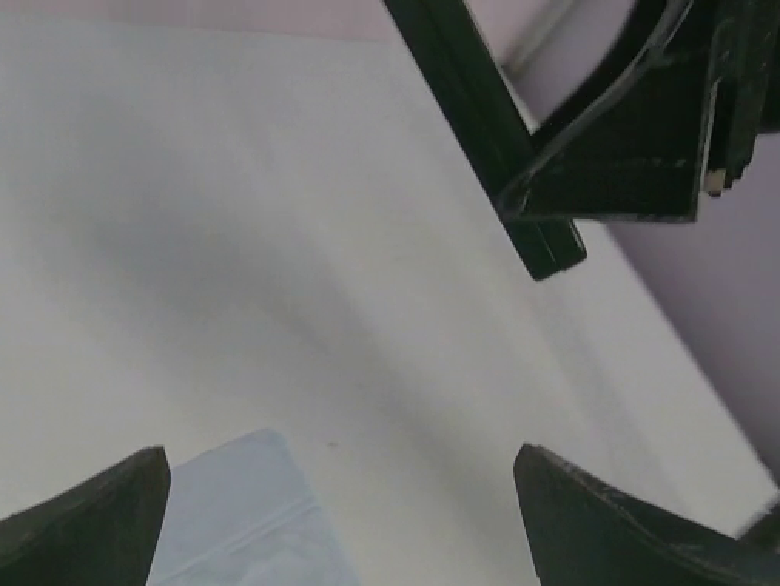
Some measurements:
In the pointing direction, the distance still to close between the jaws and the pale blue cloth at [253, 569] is 70 mm.
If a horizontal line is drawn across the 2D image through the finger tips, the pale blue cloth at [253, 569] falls below it.
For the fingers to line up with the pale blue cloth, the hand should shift 58 mm left.
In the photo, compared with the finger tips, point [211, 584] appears lower.
